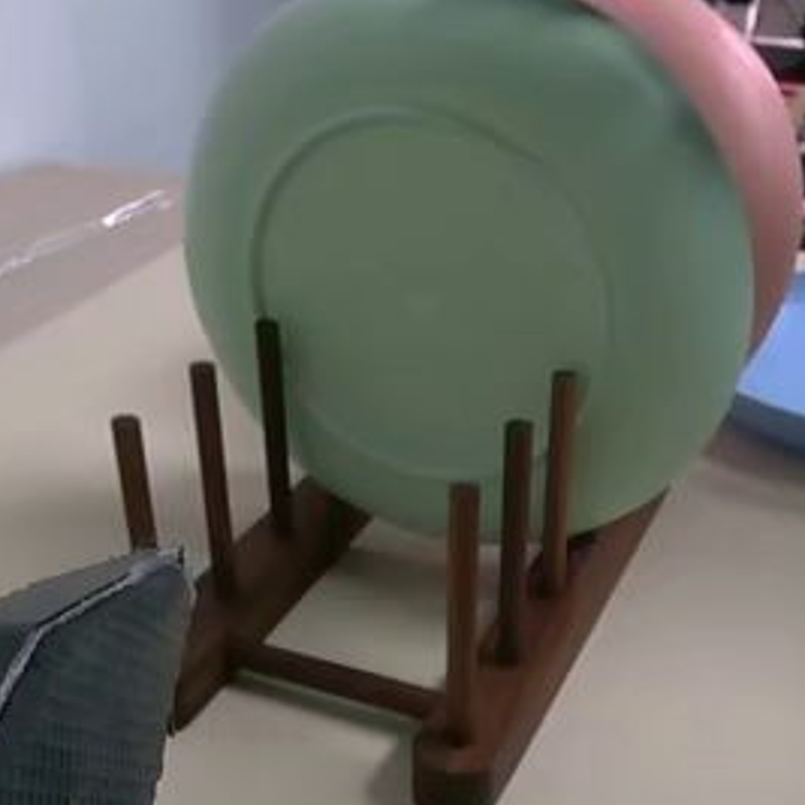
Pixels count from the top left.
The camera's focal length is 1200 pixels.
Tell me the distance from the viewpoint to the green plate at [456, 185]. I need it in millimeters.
322 mm
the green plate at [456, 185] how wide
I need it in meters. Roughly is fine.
0.17 m
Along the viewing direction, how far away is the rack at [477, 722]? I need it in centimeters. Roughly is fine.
32 cm
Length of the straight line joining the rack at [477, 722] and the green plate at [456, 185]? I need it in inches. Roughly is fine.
6 in
